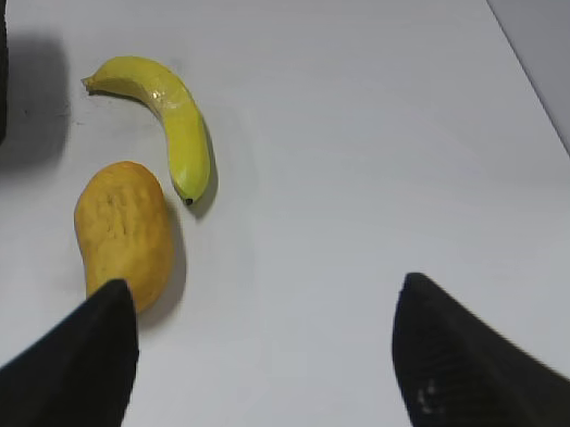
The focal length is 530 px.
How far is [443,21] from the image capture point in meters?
0.553

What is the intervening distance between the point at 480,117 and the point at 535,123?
0.046 m

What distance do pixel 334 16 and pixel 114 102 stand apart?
0.794 ft

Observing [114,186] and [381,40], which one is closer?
[114,186]

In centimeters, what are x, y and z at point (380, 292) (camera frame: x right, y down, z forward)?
(6.5, 5.5, 36.9)

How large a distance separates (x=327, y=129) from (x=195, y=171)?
130 millimetres

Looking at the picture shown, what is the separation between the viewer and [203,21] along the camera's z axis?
54.6cm

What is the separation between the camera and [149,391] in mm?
325

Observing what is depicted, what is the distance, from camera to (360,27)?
545 millimetres

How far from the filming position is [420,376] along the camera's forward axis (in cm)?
10.6

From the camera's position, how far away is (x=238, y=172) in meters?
0.429

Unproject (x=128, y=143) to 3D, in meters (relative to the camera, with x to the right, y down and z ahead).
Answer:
(-0.130, -0.058, 0.443)

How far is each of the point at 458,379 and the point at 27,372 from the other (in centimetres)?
6.8

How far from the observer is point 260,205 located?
0.409 m

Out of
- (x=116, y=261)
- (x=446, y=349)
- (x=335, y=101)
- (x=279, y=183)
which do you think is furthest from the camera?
(x=335, y=101)

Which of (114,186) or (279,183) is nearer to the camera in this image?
(114,186)

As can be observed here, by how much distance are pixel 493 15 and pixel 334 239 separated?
1.090 feet

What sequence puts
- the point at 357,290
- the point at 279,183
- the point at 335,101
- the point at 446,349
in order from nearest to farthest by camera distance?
the point at 446,349, the point at 357,290, the point at 279,183, the point at 335,101

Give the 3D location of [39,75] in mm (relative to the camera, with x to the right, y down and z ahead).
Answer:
(-226, -127, 491)

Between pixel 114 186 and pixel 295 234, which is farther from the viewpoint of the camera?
pixel 295 234

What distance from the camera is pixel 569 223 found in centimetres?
40.7

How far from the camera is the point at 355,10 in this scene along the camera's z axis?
562 millimetres

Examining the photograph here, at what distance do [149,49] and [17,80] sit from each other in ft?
0.402
